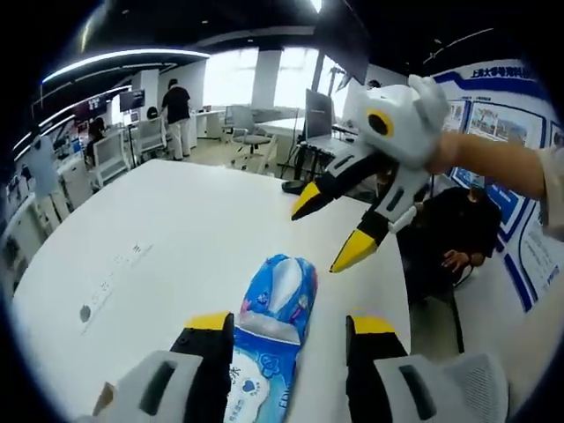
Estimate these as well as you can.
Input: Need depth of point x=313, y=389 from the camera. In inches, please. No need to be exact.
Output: 7 inches
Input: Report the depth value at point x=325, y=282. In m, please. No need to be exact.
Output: 0.34 metres
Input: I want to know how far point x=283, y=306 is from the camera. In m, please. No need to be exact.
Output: 0.23 metres
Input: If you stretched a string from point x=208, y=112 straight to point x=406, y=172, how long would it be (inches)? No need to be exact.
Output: 179 inches
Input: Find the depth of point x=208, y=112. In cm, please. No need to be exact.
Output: 328 centimetres
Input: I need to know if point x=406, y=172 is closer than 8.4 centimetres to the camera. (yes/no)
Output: no
